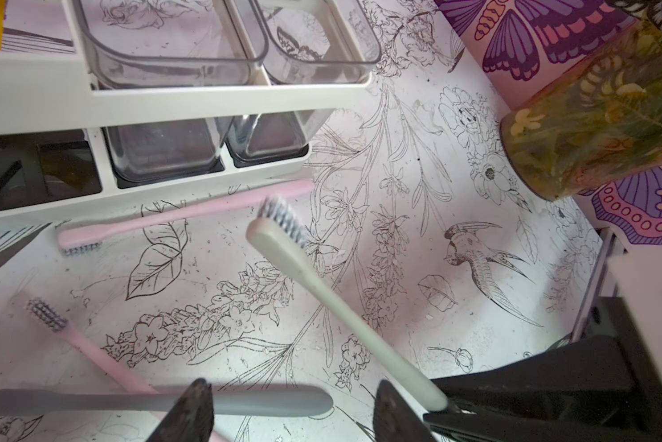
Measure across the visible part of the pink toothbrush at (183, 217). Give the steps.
Real size ≈ 17.7 cm
Opposite edges: (59, 244), (313, 189)
Size in pixels = sqrt((313 - 59)^2 + (244 - 189)^2) = 260 px
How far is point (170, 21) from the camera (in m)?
0.26
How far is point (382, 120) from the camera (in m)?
0.34
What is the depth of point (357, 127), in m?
0.32
